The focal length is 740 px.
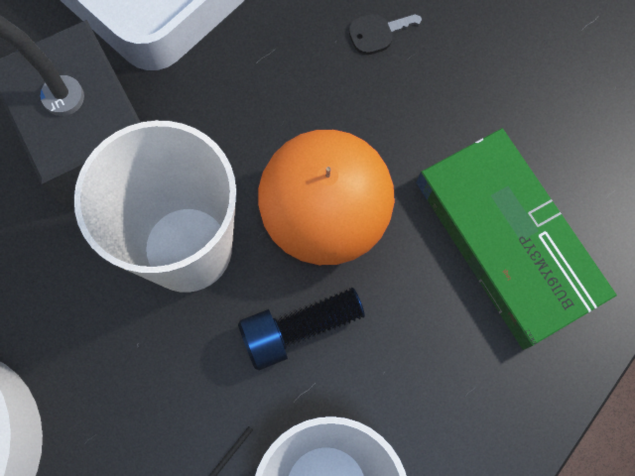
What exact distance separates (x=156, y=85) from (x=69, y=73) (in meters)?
0.070

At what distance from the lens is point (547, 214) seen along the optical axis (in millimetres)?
447

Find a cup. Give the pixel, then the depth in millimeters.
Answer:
(160, 204), 447 millimeters

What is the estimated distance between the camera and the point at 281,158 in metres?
0.411

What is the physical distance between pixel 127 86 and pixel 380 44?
0.562 feet

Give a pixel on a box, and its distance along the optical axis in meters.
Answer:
(514, 238), 0.443 meters

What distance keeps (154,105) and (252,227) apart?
0.107 metres

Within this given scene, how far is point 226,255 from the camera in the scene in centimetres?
42.0

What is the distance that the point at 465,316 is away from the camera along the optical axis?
1.479 ft

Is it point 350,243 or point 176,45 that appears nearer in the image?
point 350,243

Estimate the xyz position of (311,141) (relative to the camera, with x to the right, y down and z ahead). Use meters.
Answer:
(-0.004, -0.054, 0.409)

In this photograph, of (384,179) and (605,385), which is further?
(605,385)

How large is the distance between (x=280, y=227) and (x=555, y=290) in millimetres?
166

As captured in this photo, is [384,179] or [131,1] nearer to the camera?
[384,179]

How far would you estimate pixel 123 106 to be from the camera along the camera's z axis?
0.426m

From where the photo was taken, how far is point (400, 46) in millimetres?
501

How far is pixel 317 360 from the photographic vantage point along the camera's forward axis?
442 mm

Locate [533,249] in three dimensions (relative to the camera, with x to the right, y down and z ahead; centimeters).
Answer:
(12.9, 0.7, 44.1)

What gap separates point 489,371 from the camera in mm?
442
